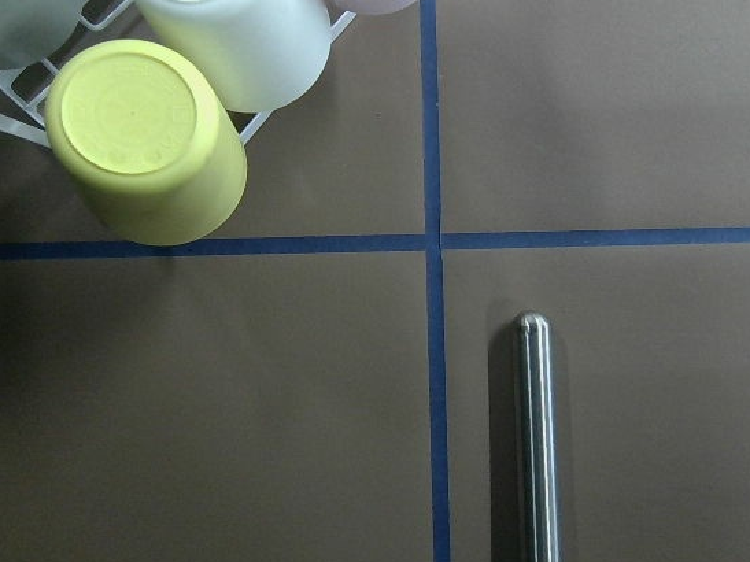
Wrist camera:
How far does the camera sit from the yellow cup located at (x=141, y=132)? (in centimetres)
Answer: Approx. 22.4 cm.
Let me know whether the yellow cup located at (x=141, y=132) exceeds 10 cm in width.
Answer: No.
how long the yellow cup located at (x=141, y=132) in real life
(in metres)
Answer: Approx. 0.091 m.
